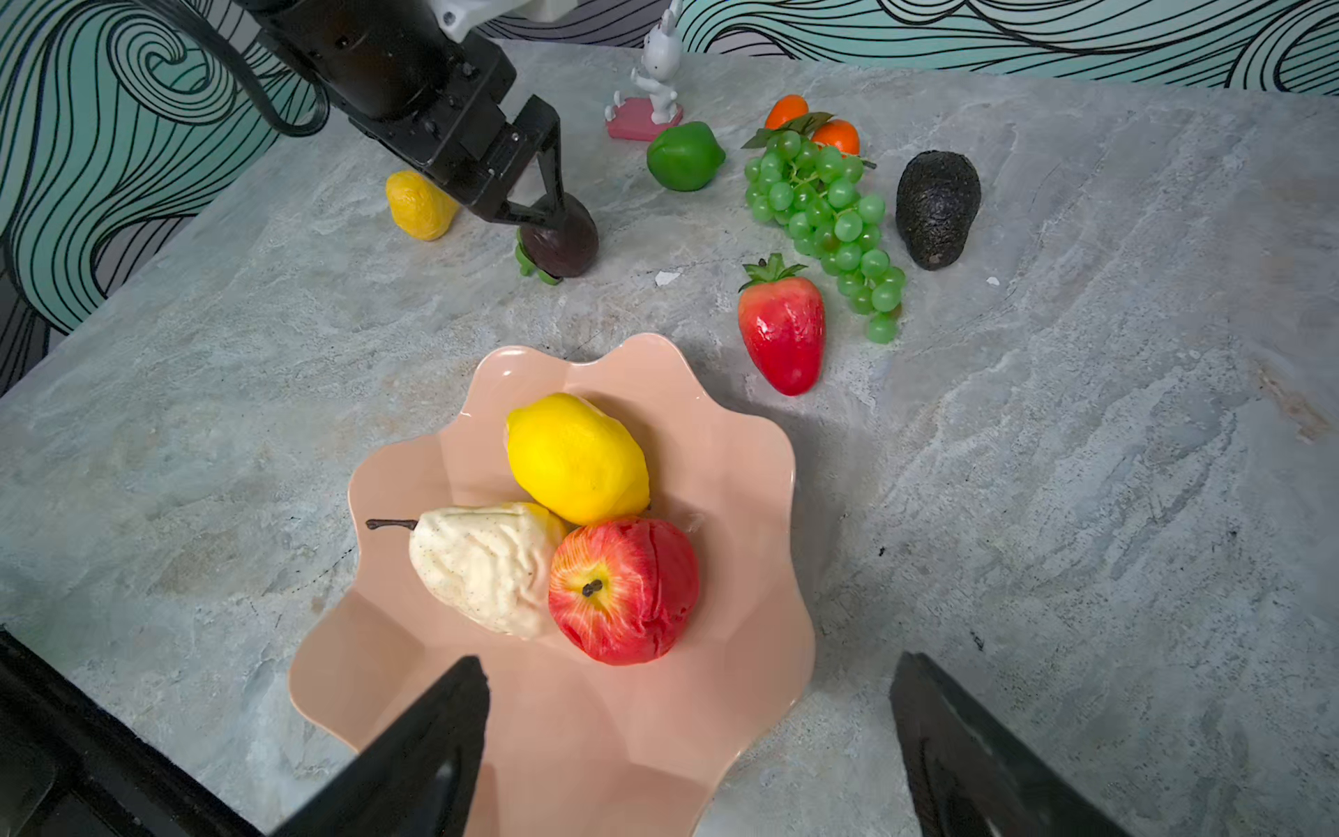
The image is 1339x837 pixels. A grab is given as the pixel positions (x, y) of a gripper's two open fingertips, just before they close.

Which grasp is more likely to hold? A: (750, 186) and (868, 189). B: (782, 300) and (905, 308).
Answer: A

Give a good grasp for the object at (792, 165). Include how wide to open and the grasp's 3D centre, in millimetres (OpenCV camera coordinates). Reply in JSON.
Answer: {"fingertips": [[774, 226], [870, 190]], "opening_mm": 77, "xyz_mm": [100, -143, 352]}

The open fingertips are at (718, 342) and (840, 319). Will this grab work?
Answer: Yes

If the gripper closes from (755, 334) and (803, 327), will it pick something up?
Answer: No

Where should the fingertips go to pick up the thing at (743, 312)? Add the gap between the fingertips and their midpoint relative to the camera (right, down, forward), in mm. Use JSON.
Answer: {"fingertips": [[723, 340], [837, 333]], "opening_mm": 77, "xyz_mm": [63, -49, 325]}

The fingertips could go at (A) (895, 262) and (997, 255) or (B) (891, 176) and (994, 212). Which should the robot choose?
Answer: B

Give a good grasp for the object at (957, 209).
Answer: [[887, 224], [983, 213]]

